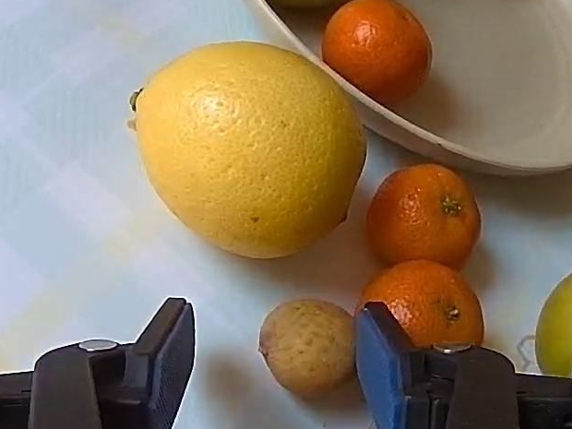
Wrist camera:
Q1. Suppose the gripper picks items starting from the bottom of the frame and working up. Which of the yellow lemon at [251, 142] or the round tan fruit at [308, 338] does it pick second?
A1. the yellow lemon

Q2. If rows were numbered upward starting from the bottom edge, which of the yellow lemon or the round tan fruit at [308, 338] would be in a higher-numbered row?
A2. the yellow lemon

